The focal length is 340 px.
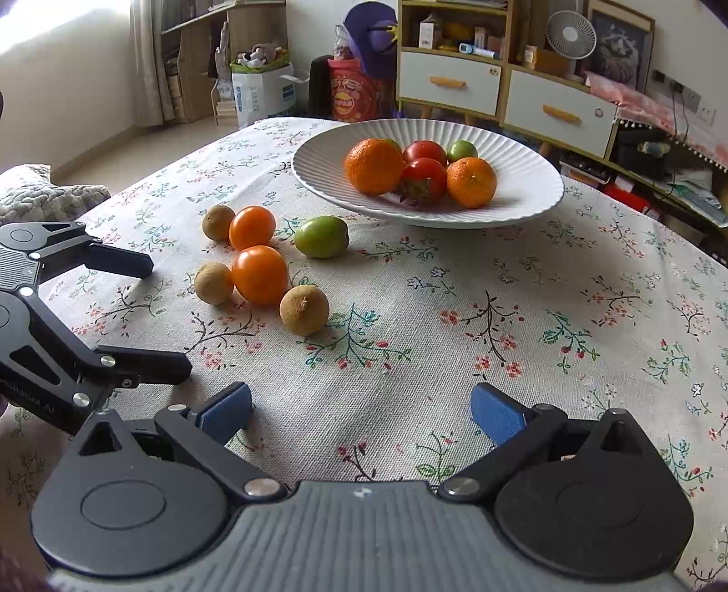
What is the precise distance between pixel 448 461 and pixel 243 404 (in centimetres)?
8.6

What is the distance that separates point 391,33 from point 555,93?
0.61 metres

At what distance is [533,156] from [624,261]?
4.69 inches

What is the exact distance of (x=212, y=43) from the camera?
1.20 metres

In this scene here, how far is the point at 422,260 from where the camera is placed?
0.21 metres

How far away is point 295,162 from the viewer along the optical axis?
223mm

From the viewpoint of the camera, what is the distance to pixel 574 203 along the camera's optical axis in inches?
10.75

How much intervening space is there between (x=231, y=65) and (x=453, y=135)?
149.5cm

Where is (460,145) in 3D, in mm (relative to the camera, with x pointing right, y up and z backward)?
(83, 138, -254)

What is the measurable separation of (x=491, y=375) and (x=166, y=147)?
6.154ft

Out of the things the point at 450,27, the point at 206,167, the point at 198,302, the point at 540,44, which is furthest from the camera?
the point at 450,27

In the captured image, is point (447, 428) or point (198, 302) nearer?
point (447, 428)

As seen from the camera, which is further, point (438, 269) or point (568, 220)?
point (568, 220)

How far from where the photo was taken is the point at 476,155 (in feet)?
0.83

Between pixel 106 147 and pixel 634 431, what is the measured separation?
2513 mm

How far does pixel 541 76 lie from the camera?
73.2cm

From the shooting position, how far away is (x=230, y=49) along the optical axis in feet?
3.91

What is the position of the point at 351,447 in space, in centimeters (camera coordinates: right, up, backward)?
(-0.4, -5.7, -13.2)

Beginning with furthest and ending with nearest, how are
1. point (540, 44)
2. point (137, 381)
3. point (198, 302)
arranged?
1. point (540, 44)
2. point (198, 302)
3. point (137, 381)

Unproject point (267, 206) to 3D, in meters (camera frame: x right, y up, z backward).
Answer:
(-0.077, 0.084, -0.264)

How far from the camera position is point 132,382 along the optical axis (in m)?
0.12

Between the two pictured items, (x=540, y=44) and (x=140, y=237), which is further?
(x=540, y=44)

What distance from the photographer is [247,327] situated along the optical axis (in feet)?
0.58
